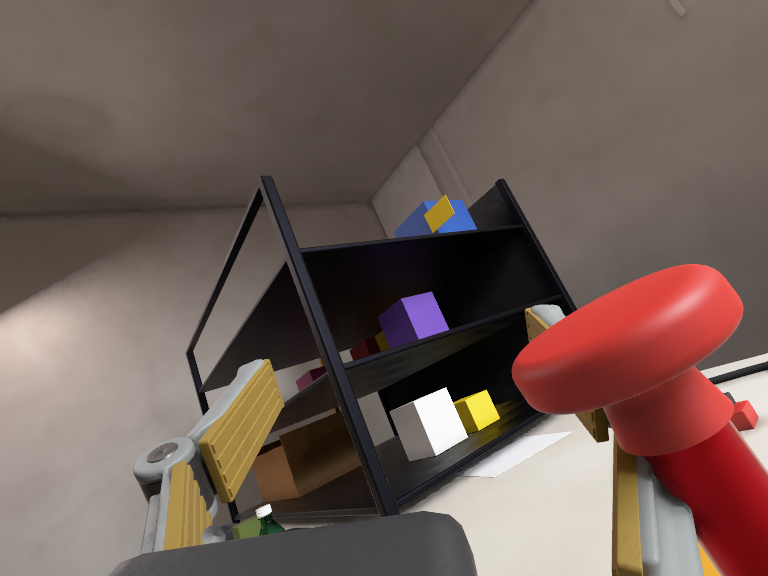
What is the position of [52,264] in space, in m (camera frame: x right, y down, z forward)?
(-2.117, -0.150, 2.606)

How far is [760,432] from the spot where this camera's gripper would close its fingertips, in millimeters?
664

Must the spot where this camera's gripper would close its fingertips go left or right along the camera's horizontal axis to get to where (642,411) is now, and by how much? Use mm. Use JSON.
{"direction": "right", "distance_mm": 42}

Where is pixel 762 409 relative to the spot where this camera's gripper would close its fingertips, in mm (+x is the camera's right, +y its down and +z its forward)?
(583, 155, 467)

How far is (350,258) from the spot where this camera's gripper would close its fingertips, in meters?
1.060

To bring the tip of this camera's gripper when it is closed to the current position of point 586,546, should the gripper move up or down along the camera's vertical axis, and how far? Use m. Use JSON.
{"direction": "down", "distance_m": 0.259}

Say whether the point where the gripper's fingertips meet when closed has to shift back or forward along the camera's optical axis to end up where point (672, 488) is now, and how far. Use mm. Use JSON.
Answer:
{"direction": "back", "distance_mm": 90}

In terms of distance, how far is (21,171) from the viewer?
2339mm

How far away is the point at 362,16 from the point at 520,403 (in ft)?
7.194

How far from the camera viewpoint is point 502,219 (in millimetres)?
1761

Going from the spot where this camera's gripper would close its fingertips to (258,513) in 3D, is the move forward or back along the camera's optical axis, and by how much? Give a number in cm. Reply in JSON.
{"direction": "forward", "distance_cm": 66.8}

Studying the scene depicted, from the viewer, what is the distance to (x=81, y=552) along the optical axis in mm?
2102

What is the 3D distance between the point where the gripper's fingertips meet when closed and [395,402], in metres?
2.513

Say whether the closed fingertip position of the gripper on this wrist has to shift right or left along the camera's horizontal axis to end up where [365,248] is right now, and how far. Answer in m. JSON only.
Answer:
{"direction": "left", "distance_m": 0.060}

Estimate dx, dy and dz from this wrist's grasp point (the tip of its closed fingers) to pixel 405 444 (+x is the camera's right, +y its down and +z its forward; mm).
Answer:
(60, 447, 1086)

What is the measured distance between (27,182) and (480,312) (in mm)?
2723

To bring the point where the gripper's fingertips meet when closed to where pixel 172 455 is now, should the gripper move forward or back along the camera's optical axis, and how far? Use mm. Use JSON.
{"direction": "back", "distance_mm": 49}

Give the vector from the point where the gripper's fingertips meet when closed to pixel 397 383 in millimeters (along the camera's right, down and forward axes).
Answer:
(78, 560, 2367)

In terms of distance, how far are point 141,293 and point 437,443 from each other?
8.115ft

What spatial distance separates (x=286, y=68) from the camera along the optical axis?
2405 mm
